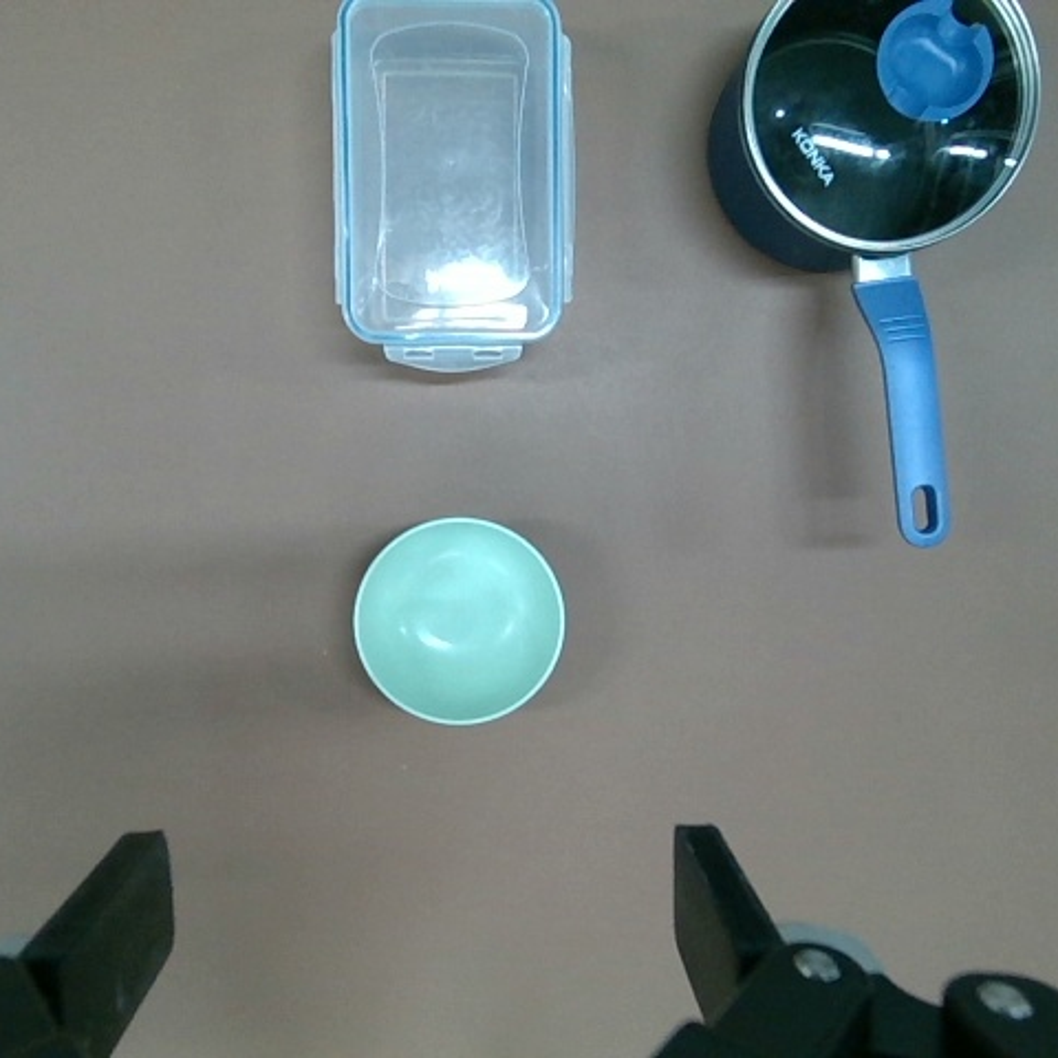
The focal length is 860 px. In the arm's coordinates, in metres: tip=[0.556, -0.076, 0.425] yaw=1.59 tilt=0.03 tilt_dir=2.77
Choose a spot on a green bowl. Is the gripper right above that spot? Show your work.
Green bowl: at (457, 622)
Where the gripper would land: (452, 560)
Offset right in the picture ≈ 0.003 m
Offset up in the picture ≈ -0.043 m
Picture right, in the arm's axes = (cos(yaw), sin(yaw)) = (cos(1.59), sin(1.59)) = (-0.019, 1.000)
Picture up, in the arm's axes = (-sin(yaw), cos(yaw)) = (-1.000, -0.019)
Move = offset right · picture right + offset up · picture up = 0.003 · (-0.019, 1.000) + (-0.043) · (-1.000, -0.019) = (0.043, 0.004) m
Goal = tip + move = (0.556, -0.076) + (0.043, 0.004) = (0.599, -0.072) m
Distance to move = √(0.043² + 0.004²) = 0.043 m
Lined up (within 0.02 m)? 0.043 ≥ 0.02, so no
